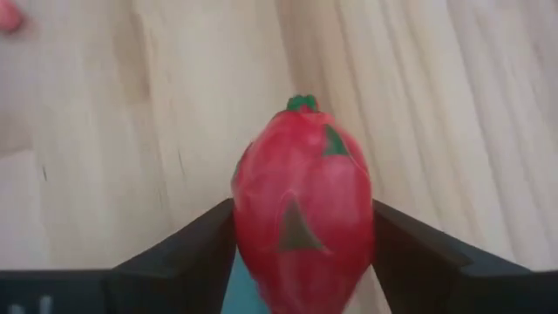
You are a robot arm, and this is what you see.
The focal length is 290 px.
Describe the move, relative to the hand, that would put the fingertips at the small pink knobbly toy fruit at (16,17).
(A) 20.6 cm right, then 8.0 cm up, then 13.8 cm forward
(B) 20.6 cm right, then 8.0 cm down, then 13.8 cm forward
(C) 20.6 cm left, then 8.0 cm up, then 13.8 cm forward
(D) 20.6 cm left, then 8.0 cm down, then 13.8 cm forward
C
whats the distance to the larger red strawberry at (302,188) from the gripper fingers
(A) 3.1 cm
(B) 0.5 cm
(C) 0.9 cm
(D) 1.7 cm
A
